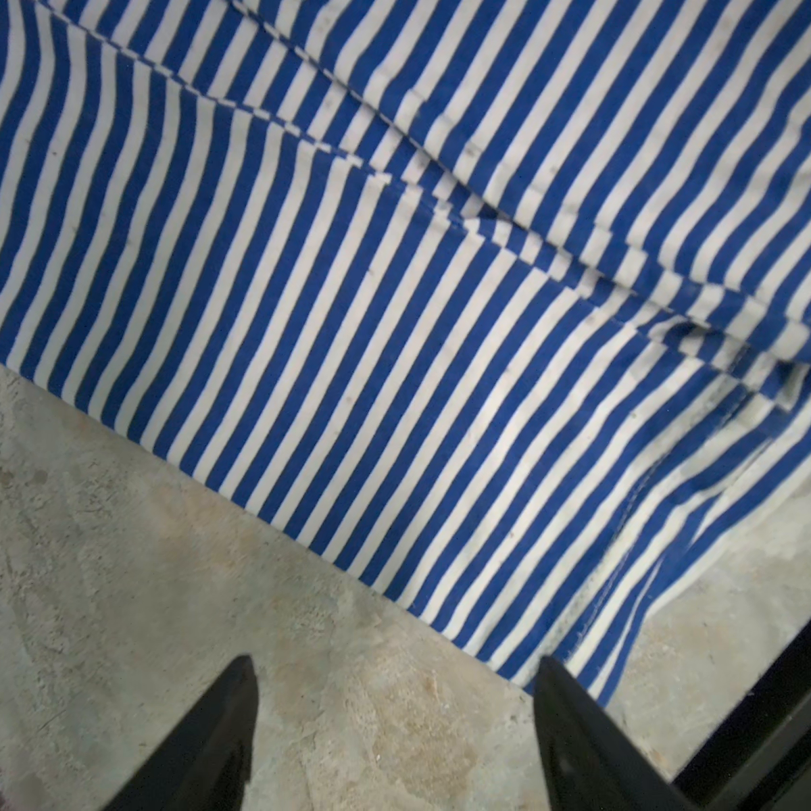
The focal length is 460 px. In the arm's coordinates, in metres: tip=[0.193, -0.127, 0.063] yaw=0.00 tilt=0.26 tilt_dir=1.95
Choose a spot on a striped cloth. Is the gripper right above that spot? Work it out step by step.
Striped cloth: pixel (474, 272)
Spot straight below the gripper: (408, 534)
Gap right in the picture: about 0.019 m
Gap up in the picture: about 0.079 m
Picture right, in the arm's axes = (cos(yaw), sin(yaw)) = (cos(0.00), sin(0.00)) = (1.000, 0.000)
Picture up, in the arm's axes = (-sin(yaw), cos(yaw)) = (0.000, 1.000)
Move = gap right * picture right + gap up * picture up = 0.019 * (1.000, 0.000) + 0.079 * (0.000, 1.000) = (0.019, 0.079) m
Goal = tip + move = (0.193, -0.127) + (0.019, 0.079) = (0.212, -0.048) m
Distance to move = sqrt(0.019^2 + 0.079^2) = 0.081 m
Lined up (within 0.02 m)? 0.081 >= 0.02, so no
